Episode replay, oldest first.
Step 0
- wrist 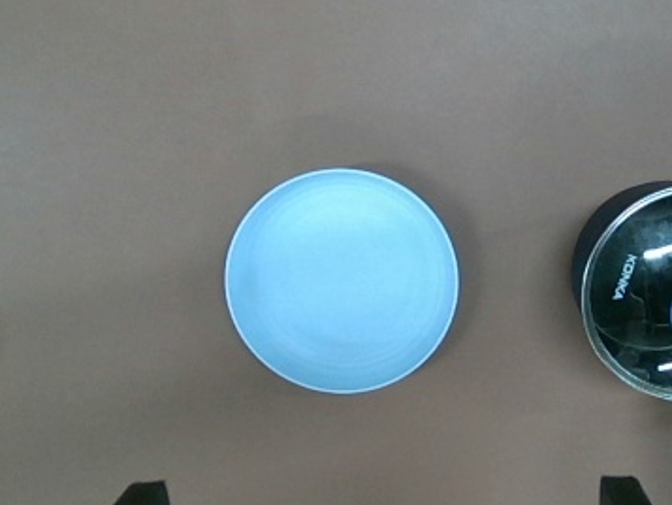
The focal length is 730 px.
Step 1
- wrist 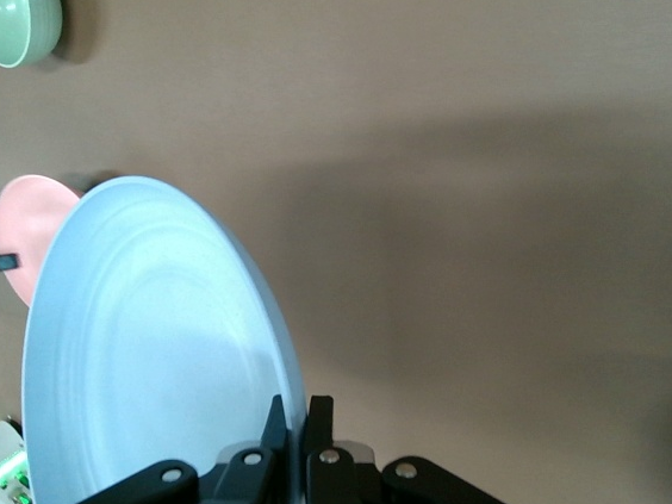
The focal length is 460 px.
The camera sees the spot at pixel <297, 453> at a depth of 13.3 centimetres.
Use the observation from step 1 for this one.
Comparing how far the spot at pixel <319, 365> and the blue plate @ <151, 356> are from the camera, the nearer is the blue plate @ <151, 356>.
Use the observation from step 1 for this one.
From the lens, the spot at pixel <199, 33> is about 43.4 centimetres away.
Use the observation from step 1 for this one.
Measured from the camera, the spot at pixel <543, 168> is 32.1 centimetres away.
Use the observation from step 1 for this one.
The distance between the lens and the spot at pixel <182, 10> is 43.6 centimetres.
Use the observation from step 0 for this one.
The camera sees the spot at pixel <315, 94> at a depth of 63.1 centimetres.
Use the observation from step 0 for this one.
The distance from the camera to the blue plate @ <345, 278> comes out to 65.2 centimetres.
